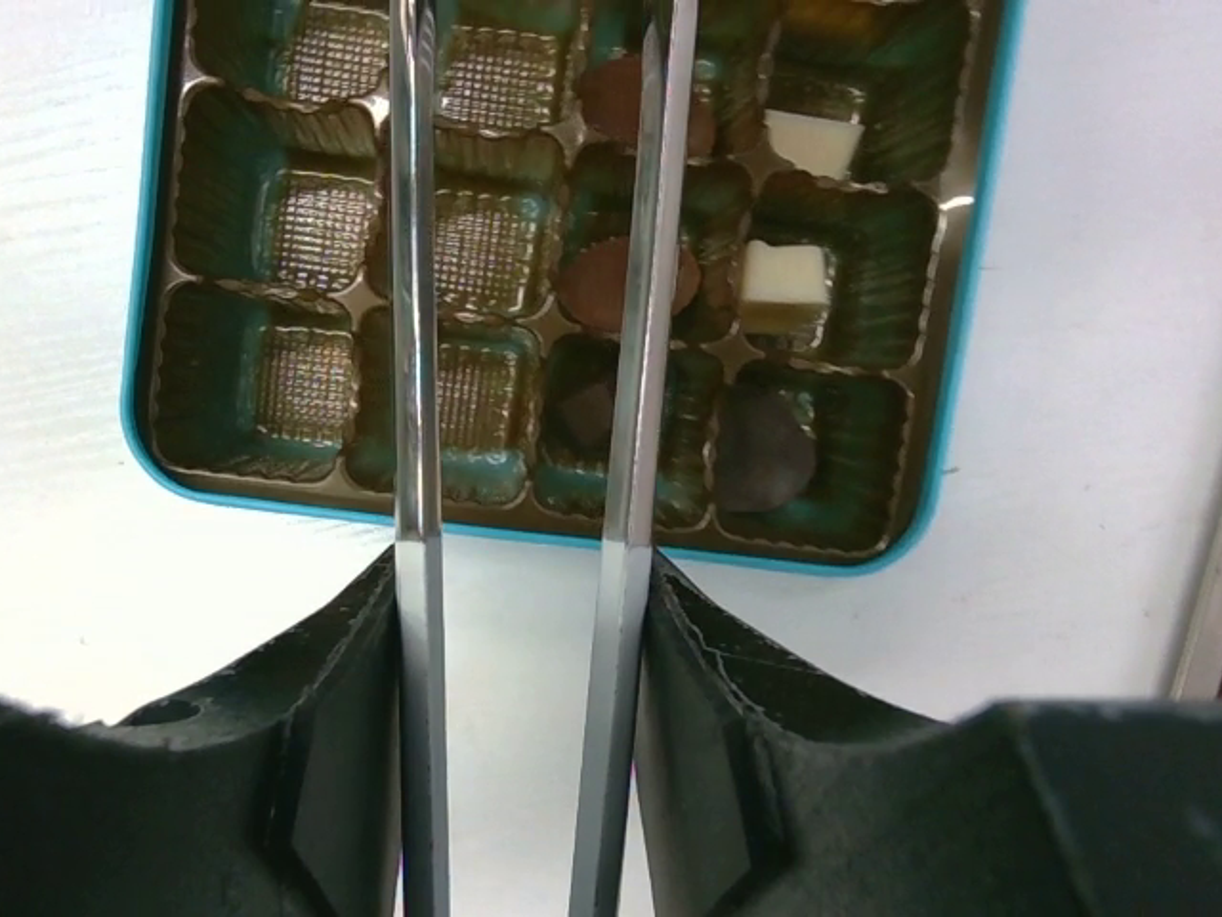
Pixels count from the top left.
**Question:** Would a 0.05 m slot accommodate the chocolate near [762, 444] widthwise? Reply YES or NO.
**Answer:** YES

